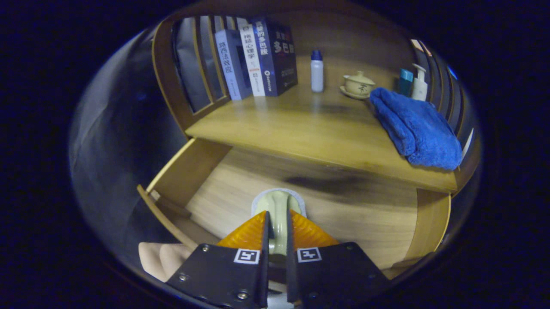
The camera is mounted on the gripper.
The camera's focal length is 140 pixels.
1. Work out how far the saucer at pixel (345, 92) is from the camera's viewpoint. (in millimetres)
285 mm
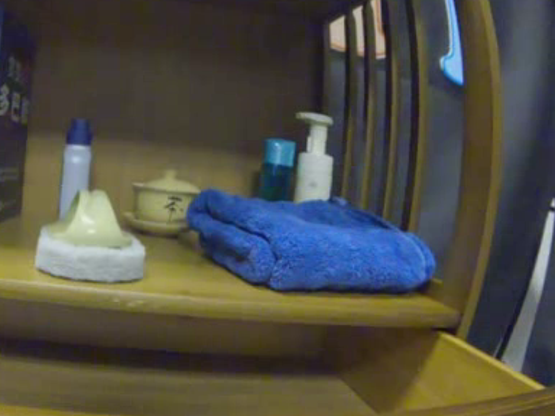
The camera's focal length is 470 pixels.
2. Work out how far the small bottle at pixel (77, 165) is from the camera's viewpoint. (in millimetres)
494 mm
